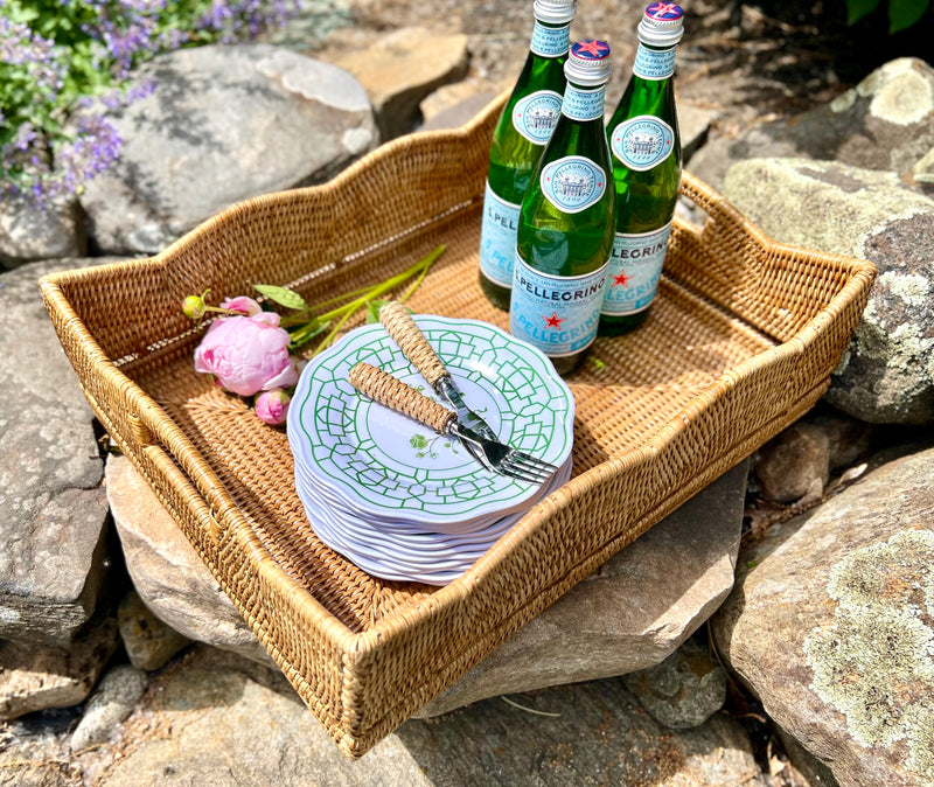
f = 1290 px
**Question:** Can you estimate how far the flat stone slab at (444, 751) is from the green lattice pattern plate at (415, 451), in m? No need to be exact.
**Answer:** 0.27 m

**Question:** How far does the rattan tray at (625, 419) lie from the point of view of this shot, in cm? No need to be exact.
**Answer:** 105 cm

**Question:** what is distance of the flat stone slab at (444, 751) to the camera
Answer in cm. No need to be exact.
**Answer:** 105 cm

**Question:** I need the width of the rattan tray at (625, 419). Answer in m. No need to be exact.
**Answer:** 0.57 m

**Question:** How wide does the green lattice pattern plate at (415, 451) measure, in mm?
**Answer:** 210 mm

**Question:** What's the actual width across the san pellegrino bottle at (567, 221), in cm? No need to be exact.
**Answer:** 7 cm

